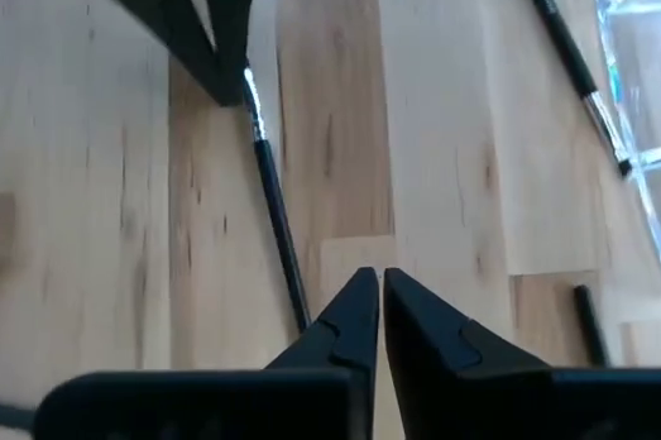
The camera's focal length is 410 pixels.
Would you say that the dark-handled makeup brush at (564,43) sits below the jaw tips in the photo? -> No.
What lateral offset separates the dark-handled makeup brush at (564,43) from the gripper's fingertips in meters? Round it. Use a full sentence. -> Compared with the fingertips, the dark-handled makeup brush at (564,43) sits off to the side by 0.08 m to the right.
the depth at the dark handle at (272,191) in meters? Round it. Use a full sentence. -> From the lens, the dark handle at (272,191) is about 0.16 m away.
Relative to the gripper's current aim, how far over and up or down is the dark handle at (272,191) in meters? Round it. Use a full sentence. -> For the TCP to aim directly at the dark handle at (272,191), the required in-plane correction is 0.04 m to the left and 0.01 m up.
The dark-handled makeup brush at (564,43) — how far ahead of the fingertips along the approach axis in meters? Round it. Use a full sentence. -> Depth-wise, along the approach, the dark-handled makeup brush at (564,43) lies in front of the fingers by 0.09 m.
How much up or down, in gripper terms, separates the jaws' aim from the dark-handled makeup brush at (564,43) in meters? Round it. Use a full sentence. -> On the wrist cam picture, the dark-handled makeup brush at (564,43) is away from where the fingers aim, vertically, by 0.06 m up.
